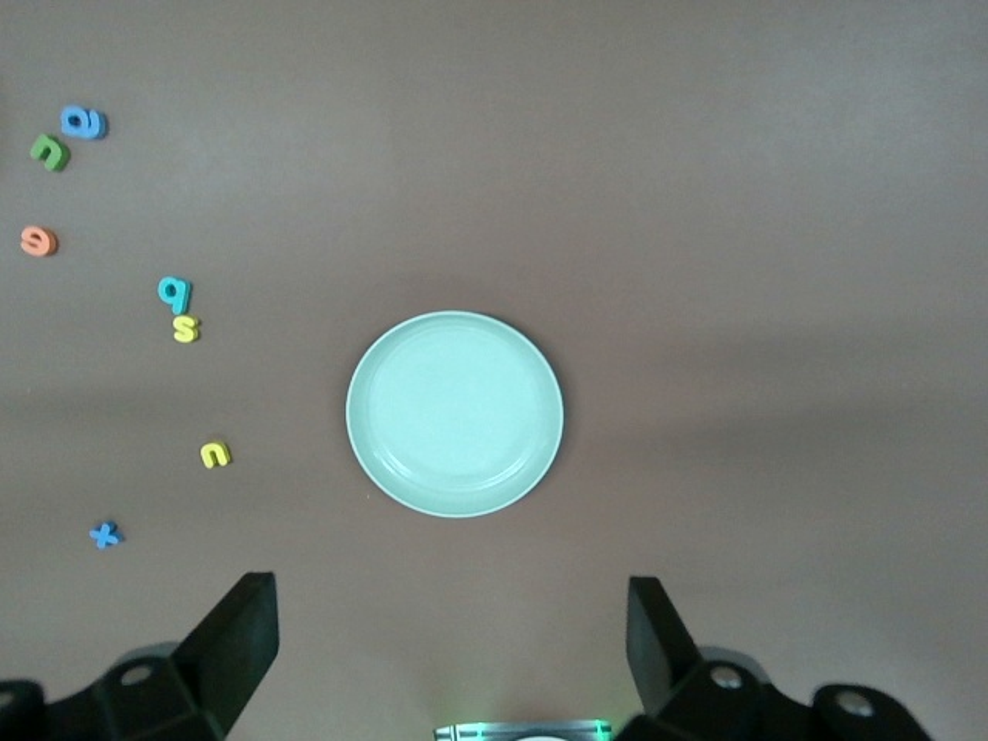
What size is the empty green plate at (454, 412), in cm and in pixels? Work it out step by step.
True span ≈ 20.1 cm
Opposite edges: (346, 414), (564, 414)
Span in pixels = 564 - 346 = 218 px
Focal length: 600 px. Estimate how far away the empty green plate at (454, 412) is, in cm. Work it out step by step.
Distance from the camera = focal length × true span / span in pixels = 600 × 20.1 / 218 = 55.3 cm
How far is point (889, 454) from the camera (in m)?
0.57
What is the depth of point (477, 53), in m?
0.49
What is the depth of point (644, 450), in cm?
57.6
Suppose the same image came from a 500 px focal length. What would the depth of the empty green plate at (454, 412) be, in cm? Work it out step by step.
Distance from the camera = focal length × true span / span in pixels = 500 × 20.1 / 218 = 46.1 cm
